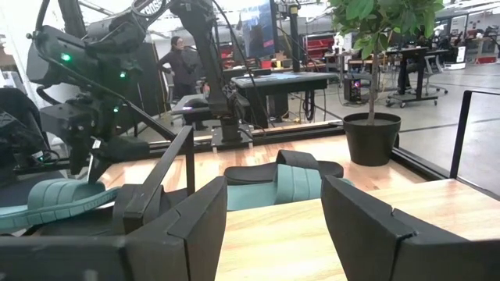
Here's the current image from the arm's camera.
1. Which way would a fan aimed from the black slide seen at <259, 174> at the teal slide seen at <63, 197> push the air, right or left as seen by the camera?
left
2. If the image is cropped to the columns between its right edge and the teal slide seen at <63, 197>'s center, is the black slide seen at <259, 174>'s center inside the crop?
yes
